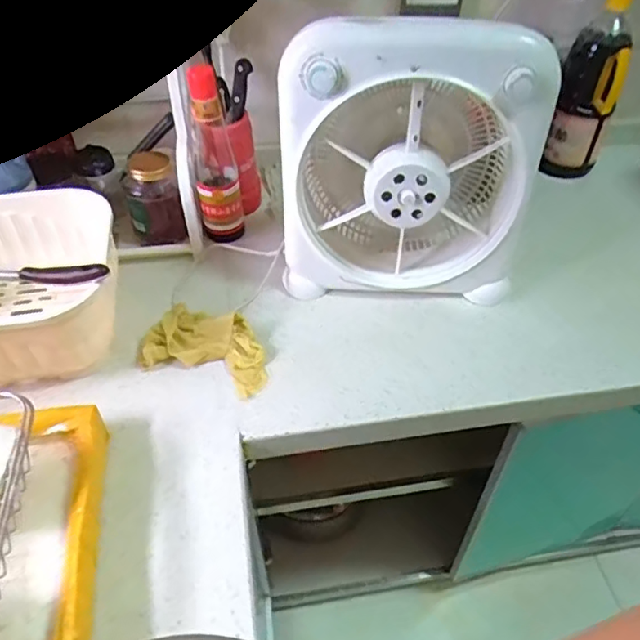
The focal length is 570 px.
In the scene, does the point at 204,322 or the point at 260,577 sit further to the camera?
the point at 260,577

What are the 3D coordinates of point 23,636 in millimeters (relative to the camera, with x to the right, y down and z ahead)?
(-259, 277, 501)

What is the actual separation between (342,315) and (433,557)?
645mm

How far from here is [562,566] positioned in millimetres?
1228

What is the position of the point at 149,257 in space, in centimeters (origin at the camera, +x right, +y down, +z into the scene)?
(-25.7, -9.3, 87.7)

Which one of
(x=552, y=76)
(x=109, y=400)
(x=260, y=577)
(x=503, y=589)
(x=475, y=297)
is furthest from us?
(x=503, y=589)

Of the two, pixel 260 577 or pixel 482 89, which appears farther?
pixel 260 577

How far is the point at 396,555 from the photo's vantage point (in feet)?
3.90

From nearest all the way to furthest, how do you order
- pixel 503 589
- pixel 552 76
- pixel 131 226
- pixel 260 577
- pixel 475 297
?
1. pixel 552 76
2. pixel 475 297
3. pixel 131 226
4. pixel 260 577
5. pixel 503 589

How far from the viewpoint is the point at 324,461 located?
102.4 cm

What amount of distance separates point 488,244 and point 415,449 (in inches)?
15.13

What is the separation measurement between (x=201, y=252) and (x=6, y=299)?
0.28 m

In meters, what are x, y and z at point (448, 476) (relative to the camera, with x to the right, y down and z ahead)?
(0.226, 0.275, 1.000)

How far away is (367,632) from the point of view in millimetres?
1214

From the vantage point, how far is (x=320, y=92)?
25.66 inches

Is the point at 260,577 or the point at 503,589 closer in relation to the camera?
the point at 260,577

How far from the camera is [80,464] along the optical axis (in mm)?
592

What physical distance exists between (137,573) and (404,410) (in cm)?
34.3

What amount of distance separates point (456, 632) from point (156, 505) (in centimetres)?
89.6

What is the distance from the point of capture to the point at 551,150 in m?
1.08

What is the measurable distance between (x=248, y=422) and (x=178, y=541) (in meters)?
0.16

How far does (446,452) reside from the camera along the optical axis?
3.152 ft

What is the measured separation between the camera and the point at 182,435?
2.218 ft
